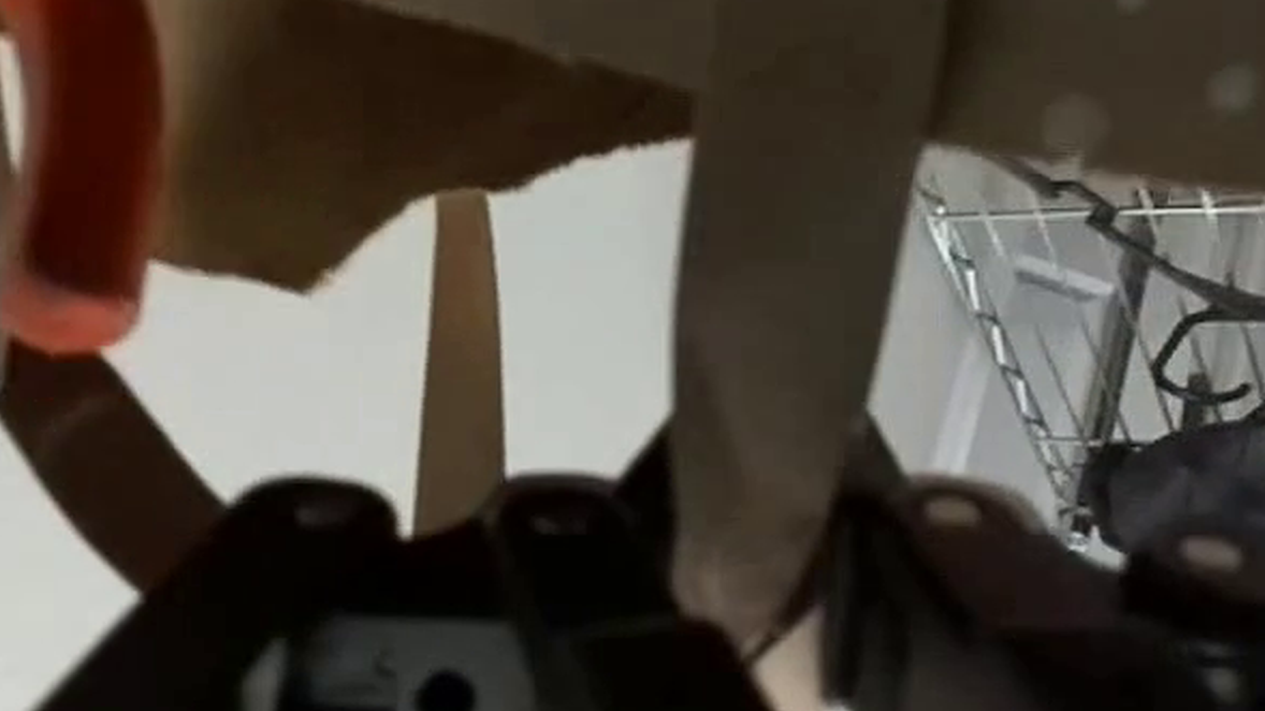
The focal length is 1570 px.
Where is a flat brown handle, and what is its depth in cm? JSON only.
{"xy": [793, 226], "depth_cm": 12.5}
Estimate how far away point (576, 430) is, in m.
0.789
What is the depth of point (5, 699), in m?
0.567
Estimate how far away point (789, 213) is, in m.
0.125
